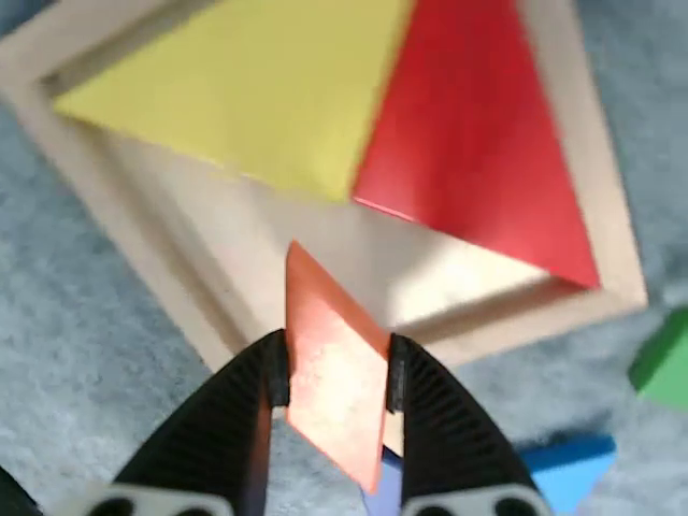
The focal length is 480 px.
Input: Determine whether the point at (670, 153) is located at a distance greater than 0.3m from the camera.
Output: no
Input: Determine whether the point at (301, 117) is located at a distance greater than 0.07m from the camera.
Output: yes
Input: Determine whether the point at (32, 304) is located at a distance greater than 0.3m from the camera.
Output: no
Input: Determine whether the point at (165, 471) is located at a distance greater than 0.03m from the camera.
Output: yes
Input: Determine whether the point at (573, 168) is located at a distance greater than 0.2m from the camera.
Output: no
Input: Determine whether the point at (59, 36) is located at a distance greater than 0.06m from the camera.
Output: yes
